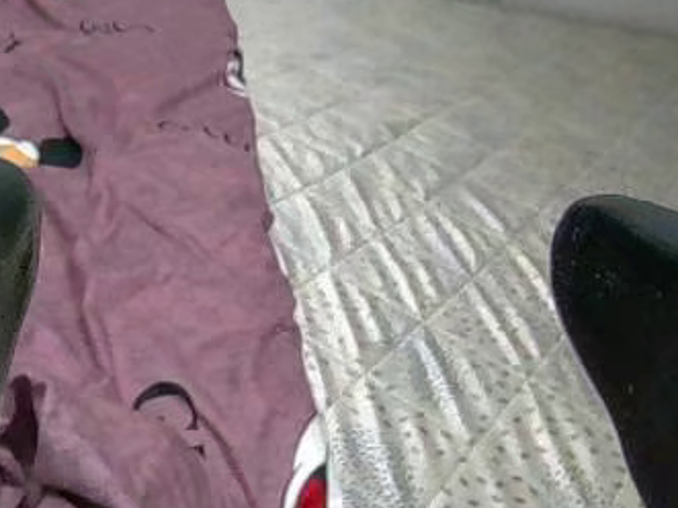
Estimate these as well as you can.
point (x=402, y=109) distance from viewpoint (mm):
1082
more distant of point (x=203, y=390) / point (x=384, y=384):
point (x=384, y=384)
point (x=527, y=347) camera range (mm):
741
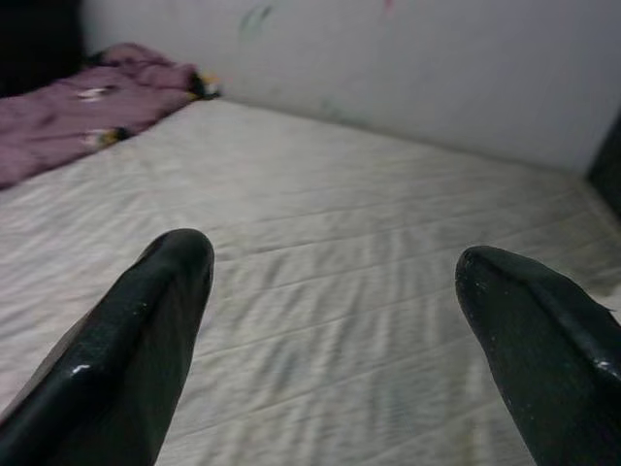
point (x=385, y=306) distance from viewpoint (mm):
653
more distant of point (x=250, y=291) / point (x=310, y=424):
point (x=250, y=291)
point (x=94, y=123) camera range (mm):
1066
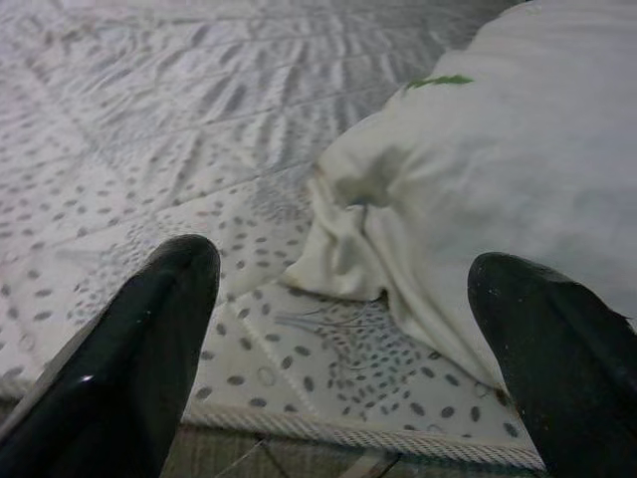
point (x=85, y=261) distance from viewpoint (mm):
267
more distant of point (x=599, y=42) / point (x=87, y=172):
point (x=87, y=172)
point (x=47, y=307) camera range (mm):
239
